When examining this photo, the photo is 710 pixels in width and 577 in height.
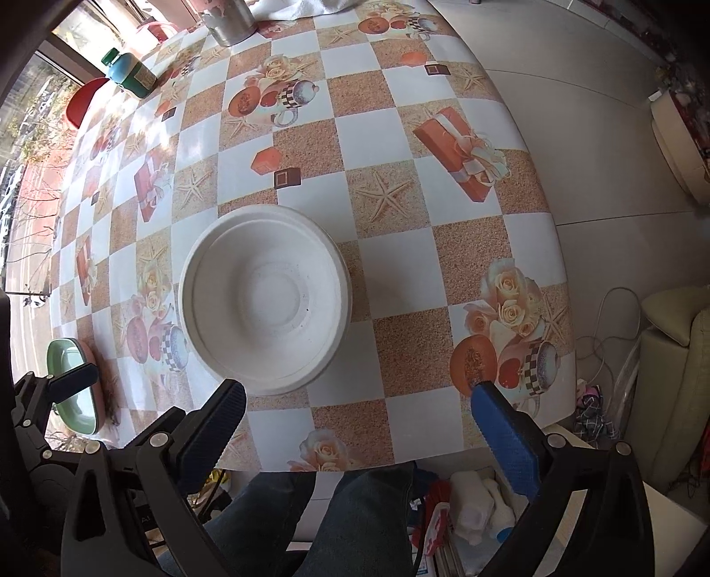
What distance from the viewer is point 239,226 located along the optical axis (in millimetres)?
172

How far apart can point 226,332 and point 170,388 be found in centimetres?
11.2

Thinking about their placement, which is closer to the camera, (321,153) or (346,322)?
(346,322)

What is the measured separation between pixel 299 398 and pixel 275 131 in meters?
0.246

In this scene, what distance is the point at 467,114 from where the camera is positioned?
196 mm

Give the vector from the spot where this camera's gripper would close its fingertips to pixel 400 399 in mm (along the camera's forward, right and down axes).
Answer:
(75, 33, 39)

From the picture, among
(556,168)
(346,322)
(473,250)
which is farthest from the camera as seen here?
(556,168)

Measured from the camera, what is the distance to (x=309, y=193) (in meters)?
0.215

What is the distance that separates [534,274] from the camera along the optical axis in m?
0.189

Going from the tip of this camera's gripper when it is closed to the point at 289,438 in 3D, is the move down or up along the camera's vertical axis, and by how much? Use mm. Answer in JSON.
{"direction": "down", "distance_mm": 79}

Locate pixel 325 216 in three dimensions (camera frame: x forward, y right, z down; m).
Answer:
(0.213, -0.025, -0.070)

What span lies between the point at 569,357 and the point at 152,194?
0.456m

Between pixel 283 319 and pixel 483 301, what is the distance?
15.6 cm

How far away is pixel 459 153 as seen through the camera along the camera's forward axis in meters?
0.198

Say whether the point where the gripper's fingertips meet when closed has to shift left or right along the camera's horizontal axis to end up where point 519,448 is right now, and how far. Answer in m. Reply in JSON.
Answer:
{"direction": "right", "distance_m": 0.049}

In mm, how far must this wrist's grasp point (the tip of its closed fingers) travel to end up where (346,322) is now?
41

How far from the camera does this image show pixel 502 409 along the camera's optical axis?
8.3 cm

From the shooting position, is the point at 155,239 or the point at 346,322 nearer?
the point at 346,322

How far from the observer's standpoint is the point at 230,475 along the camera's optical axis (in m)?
0.763

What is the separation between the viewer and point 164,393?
22.2 cm

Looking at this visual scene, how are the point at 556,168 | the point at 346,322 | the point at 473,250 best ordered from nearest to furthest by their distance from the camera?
the point at 346,322
the point at 473,250
the point at 556,168

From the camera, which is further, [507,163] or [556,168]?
[556,168]

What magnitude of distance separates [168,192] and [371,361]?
0.271 m

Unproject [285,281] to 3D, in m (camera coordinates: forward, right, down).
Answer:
(0.207, -0.055, -0.017)

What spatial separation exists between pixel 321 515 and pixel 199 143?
3.446 ft

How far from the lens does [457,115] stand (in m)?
0.197

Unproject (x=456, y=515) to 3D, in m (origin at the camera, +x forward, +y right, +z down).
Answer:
(0.534, 0.267, 0.567)
